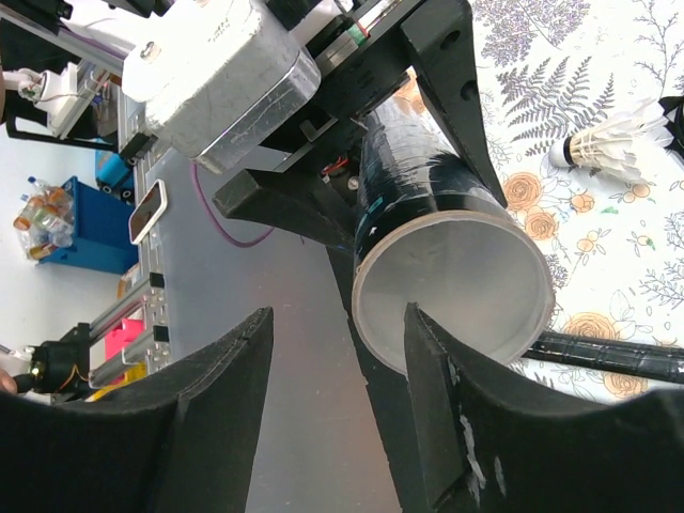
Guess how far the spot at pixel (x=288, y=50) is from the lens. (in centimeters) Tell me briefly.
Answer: Depth: 10.0 centimetres.
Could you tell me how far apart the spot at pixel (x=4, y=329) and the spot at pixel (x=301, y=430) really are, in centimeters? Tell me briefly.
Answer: Just about 204.4 centimetres.
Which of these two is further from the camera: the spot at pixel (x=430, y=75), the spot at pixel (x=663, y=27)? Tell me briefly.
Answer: The spot at pixel (x=663, y=27) lies farther out.
